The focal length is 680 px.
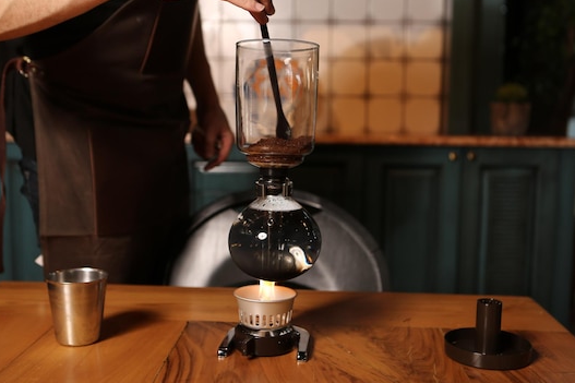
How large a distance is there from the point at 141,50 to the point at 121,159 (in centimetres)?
22

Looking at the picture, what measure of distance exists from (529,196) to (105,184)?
1833 millimetres

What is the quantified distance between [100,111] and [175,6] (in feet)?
0.81

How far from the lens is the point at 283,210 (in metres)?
0.82

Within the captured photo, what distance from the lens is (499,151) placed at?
258 centimetres

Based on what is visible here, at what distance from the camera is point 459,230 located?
8.64ft

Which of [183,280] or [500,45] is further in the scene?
[500,45]

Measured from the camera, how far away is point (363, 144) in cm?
258

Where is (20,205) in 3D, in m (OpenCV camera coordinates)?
(-1.03, 0.05, 2.63)

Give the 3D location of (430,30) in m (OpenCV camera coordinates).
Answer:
(0.63, -0.72, 3.05)

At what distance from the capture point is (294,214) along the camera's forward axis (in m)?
0.82

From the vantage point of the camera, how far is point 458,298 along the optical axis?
1076 millimetres

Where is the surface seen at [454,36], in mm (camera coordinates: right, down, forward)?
(710, -660, 2927)

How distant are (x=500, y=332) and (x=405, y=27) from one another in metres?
2.45

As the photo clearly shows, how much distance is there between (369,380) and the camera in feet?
2.40

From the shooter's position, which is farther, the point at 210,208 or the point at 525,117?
the point at 525,117

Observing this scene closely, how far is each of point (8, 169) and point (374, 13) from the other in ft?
5.53

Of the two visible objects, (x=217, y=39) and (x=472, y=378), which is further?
(x=217, y=39)

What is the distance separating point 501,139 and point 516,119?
211 mm

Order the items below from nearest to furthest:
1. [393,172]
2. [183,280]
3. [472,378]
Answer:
[472,378], [183,280], [393,172]

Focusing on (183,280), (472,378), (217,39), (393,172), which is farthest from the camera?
(217,39)

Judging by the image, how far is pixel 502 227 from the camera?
2.64 m

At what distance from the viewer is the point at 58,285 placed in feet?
2.65
